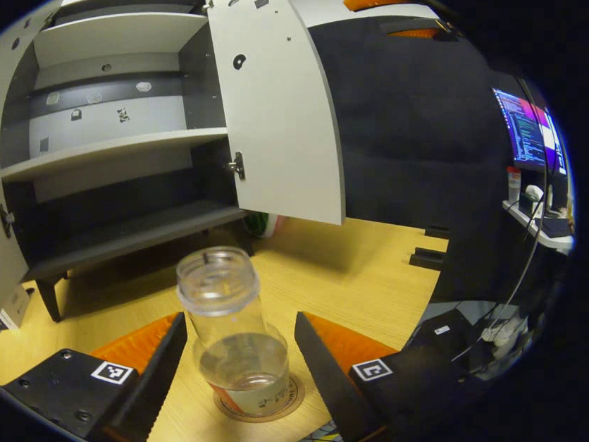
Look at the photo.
Point <125, 370> is how far from the camera in centimeters? Reply in plain English. Roughly 4.8cm.
Which of these two is further from the camera: point <231, 103>, point <244, 352>? Reply in plain English. It would be point <231, 103>.
I'm trying to figure out if point <330, 358> or point <333, 226> is closer to the camera. Which? Reply in plain English. That would be point <330, 358>.
How far is point <96, 345> from where the picture was taken in centimeters? Reply in plain English. Its depth is about 20.0cm.
distance camera point <196, 291>
I need it in centimeters. Reply in plain English. Looks like 9.7cm.
